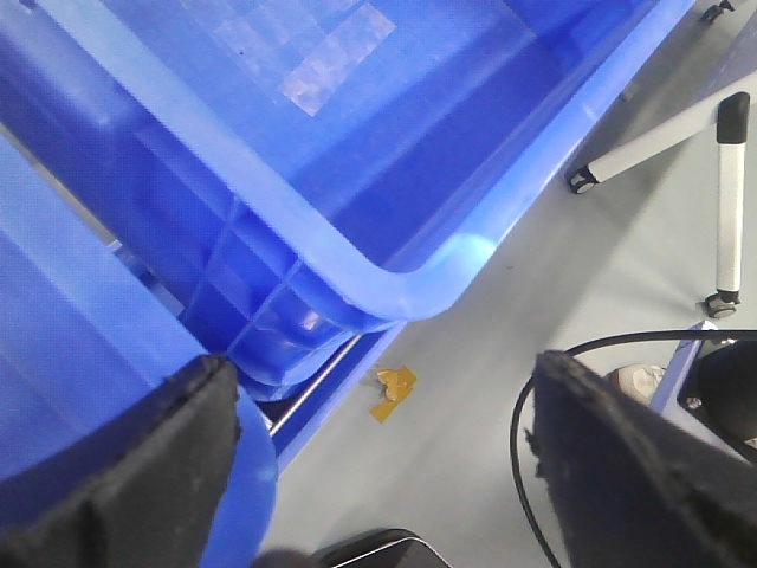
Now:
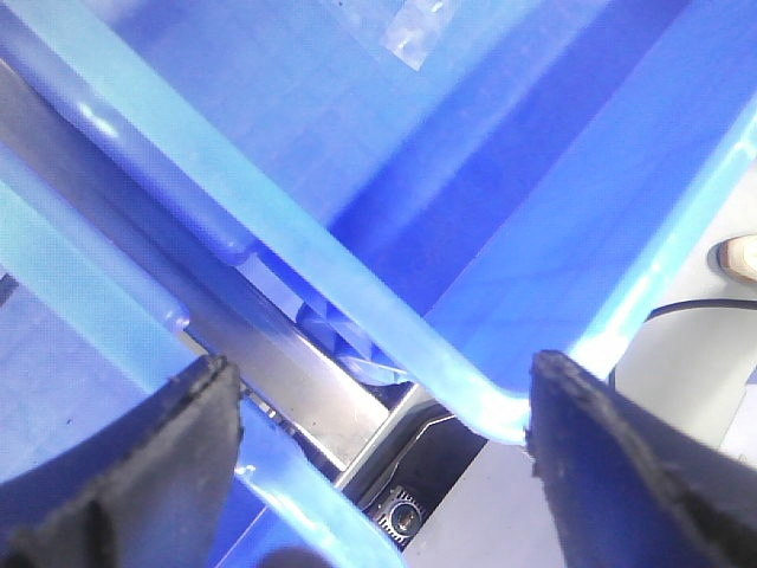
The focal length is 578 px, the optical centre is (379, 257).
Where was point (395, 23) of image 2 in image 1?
[292, 76]
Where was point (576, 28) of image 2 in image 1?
[453, 102]
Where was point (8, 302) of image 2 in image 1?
out of view
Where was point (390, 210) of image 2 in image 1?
hidden
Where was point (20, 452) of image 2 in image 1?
out of view
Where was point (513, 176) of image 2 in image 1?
[403, 212]
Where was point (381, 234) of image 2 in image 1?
hidden
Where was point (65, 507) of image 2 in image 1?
on the gripper
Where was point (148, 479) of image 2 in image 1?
on the gripper
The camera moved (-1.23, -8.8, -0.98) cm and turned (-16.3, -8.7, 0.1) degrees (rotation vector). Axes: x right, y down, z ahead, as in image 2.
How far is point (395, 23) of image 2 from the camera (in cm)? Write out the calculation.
In image 1: (292, 76)
Lens distortion: small
With the camera's turn undone = (292, 76) rotated by (16.3, 8.7, -0.1) degrees = (374, -125)
Disparity in y = -125 − 23 = -148 px
Pixels from centre = -125 − 257 = -382 px
Depth = (focal length × move down − pixels from centre × move ahead) / disparity = (578 × (-8.8) − (-382) × (-0.98)) / (-148) = (-5086.4 − 374.36) / (-148) = -5460.76 / (-148) = 36.9 cm
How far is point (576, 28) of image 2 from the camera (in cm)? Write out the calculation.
In image 1: (453, 102)
Lens distortion: small
With the camera's turn undone = (453, 102) rotated by (16.3, 8.7, -0.1) degrees = (561, -105)
Disparity in y = -105 − 28 = -133 px
Pixels from centre = -105 − 257 = -362 px
Depth = (focal length × move down − pixels from centre × move ahead) / disparity = (578 × (-8.8) − (-362) × (-0.98)) / (-133) = (-5086.4 − 354.76) / (-133) = -5441.16 / (-133) = 40.9 cm
